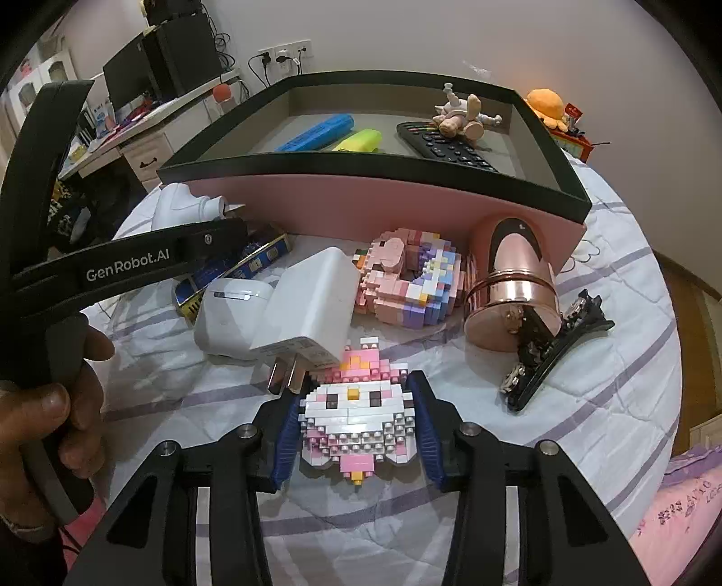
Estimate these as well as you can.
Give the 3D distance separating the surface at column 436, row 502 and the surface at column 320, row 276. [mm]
about 108 millimetres
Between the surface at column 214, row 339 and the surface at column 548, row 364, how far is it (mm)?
about 160 millimetres
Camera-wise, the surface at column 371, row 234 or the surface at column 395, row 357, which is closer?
the surface at column 395, row 357
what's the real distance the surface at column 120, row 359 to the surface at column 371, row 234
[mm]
about 184 millimetres
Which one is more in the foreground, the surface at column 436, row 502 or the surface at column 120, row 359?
the surface at column 436, row 502
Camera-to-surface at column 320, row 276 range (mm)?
about 119 millimetres
